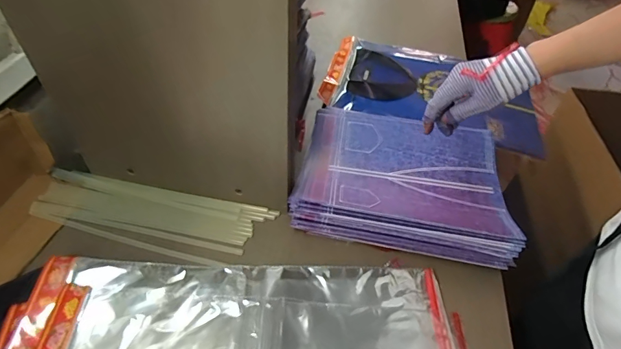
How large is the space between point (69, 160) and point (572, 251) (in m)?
1.08

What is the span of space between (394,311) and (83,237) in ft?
1.34

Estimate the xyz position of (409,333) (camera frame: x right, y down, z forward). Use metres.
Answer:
(0.116, 0.185, 0.437)

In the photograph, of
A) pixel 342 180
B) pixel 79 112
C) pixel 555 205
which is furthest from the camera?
pixel 555 205

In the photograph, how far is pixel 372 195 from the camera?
515 mm

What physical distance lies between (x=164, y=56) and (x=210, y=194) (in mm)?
199

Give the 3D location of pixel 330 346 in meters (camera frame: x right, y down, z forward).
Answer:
(0.023, 0.196, 0.431)

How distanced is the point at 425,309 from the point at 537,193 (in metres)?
0.76

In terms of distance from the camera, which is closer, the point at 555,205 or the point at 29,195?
the point at 29,195

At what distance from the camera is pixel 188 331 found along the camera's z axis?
42.8 centimetres

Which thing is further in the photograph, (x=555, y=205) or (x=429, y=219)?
(x=555, y=205)

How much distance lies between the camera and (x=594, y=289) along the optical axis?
36.7cm

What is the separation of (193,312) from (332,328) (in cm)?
16.2

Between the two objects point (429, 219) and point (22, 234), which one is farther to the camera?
point (22, 234)

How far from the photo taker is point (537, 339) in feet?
2.19

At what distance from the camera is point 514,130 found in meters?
0.68

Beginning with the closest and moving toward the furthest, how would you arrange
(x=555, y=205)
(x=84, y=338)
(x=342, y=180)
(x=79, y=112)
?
(x=84, y=338), (x=342, y=180), (x=79, y=112), (x=555, y=205)

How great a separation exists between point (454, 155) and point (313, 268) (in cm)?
28.6

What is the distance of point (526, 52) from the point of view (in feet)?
1.47

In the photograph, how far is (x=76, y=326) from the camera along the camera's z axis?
413 millimetres

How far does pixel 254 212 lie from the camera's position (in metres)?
0.54

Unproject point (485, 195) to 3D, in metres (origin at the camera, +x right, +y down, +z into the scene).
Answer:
(0.253, 0.031, 0.534)

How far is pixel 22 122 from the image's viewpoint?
19.17 inches
